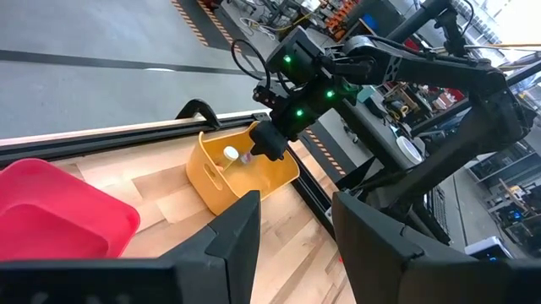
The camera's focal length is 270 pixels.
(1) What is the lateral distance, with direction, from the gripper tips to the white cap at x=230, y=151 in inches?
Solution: left: 3.3in
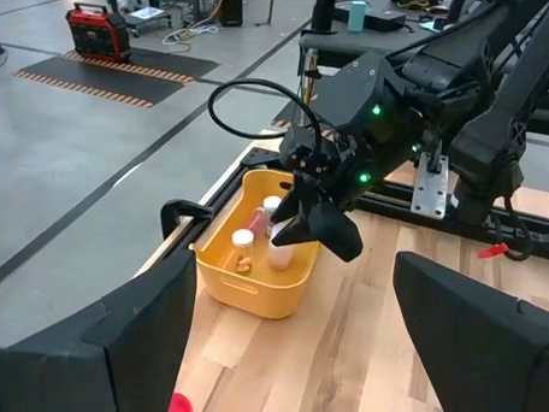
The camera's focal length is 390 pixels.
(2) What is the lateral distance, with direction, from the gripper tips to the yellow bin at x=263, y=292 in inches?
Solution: left: 0.4in
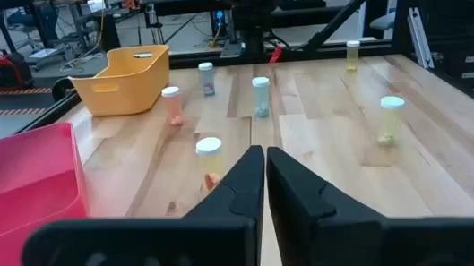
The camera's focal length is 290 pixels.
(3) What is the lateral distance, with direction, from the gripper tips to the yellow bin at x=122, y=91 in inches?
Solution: left: 7.9in
